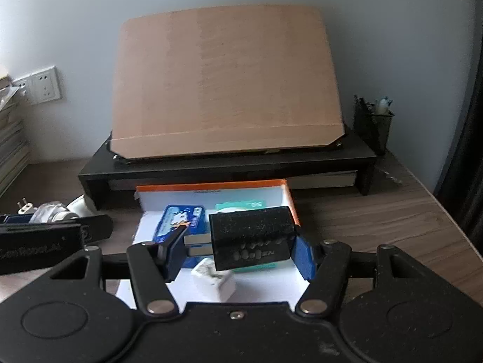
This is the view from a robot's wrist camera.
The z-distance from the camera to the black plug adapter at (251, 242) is 115 mm.
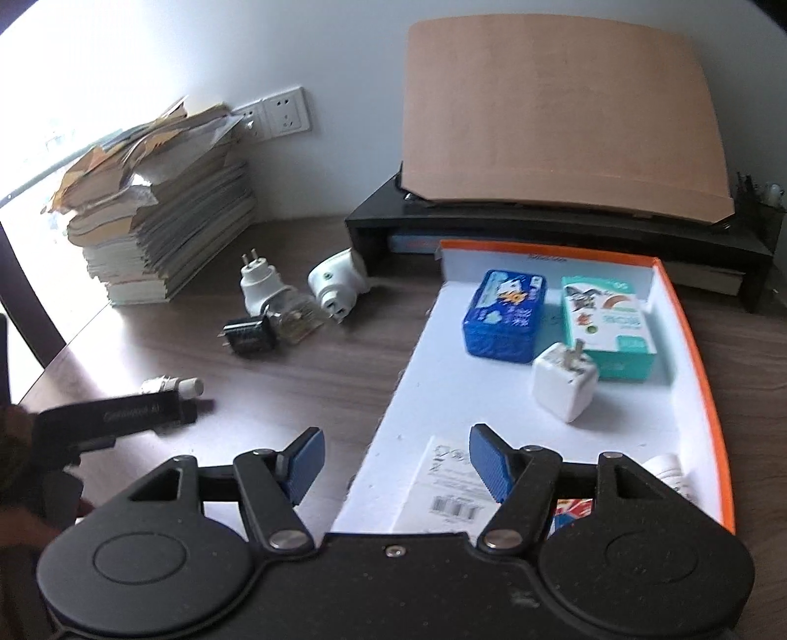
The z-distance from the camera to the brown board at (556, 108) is 314 mm.
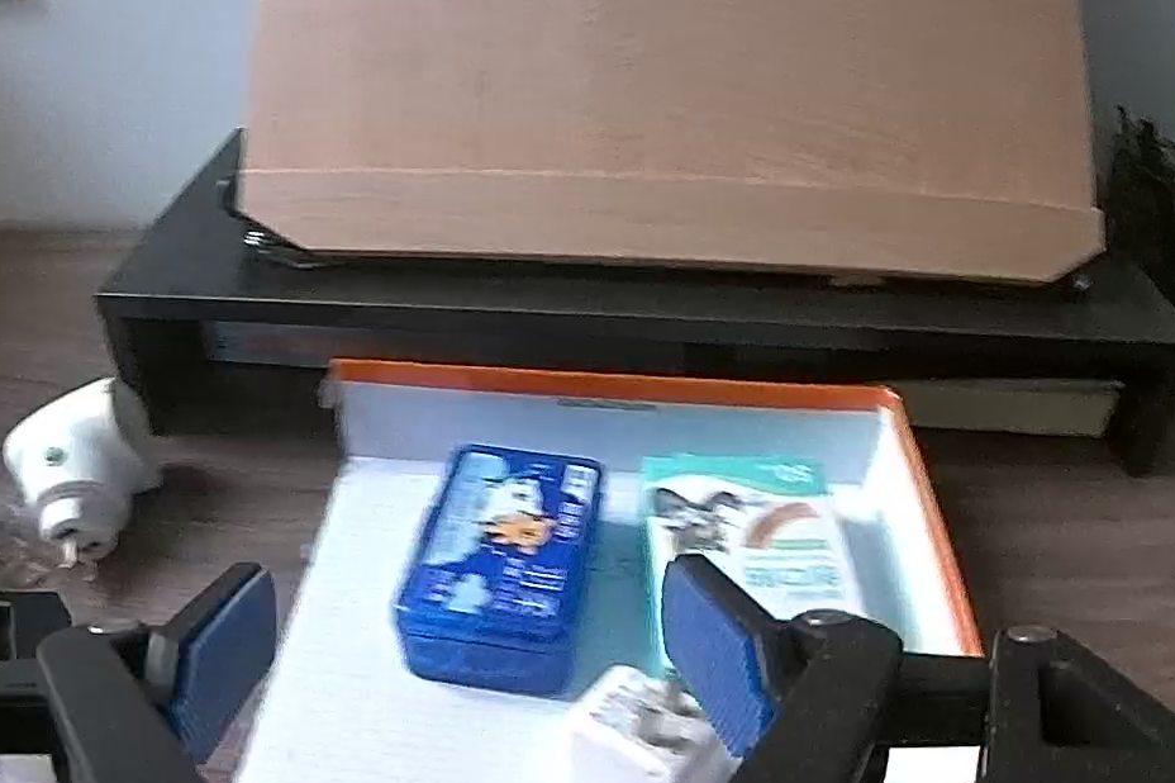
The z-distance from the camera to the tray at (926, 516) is 297 mm.
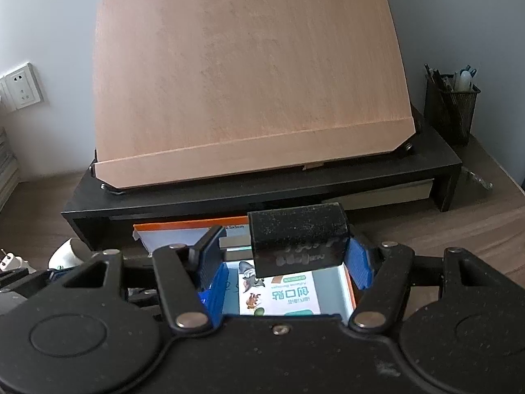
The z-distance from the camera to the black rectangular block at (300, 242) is 114 mm.
